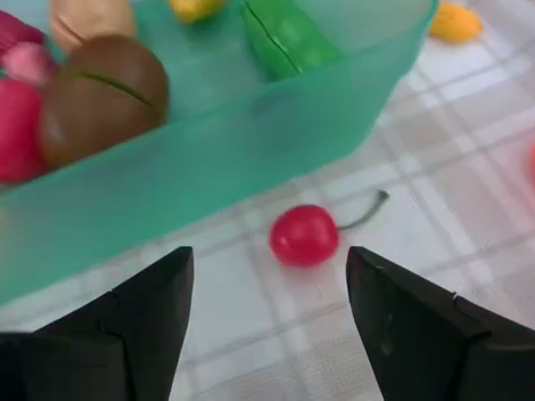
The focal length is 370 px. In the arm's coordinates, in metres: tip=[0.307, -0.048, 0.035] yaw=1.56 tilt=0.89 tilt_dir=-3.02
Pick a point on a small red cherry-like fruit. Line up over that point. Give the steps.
Small red cherry-like fruit: pixel (305, 234)
Where the gripper would land: (281, 299)
Gap right in the image ≈ 0.011 m
Gap up in the image ≈ 0.017 m
Image right, in the arm's axes = (cos(yaw), sin(yaw)) = (cos(1.56), sin(1.56)) = (0.011, 1.000)
Image up, in the arm's axes = (-sin(yaw), cos(yaw)) = (-1.000, 0.011)
Move = gap right · image right + gap up · image up = 0.011 · (0.011, 1.000) + 0.017 · (-1.000, 0.011) = (-0.017, 0.011) m
Target = tip + move = (0.307, -0.048) + (-0.017, 0.011) = (0.290, -0.037) m
Distance to move = √((-0.017)² + 0.011²) = 0.02025 m
Lined up already (within 0.02 m)? 0.02025 ≥ 0.02, so no
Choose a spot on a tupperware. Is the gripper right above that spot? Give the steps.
Tupperware: pixel (256, 129)
Where the gripper would land: (281, 299)
Gap right in the image ≈ -0.001 m
Gap up in the image ≈ 0.040 m
Image right, in the arm's axes = (cos(yaw), sin(yaw)) = (cos(1.56), sin(1.56)) = (0.011, 1.000)
Image up, in the arm's axes = (-sin(yaw), cos(yaw)) = (-1.000, 0.011)
Move = gap right · image right + gap up · image up = -0.001 · (0.011, 1.000) + 0.040 · (-1.000, 0.011) = (-0.040, -0.001) m
Target = tip + move = (0.307, -0.048) + (-0.040, -0.001) = (0.267, -0.049) m
Distance to move = √((-0.040)² + (-0.001)²) = 0.040 m
Lined up (within 0.02 m)? 0.040 ≥ 0.02, so no
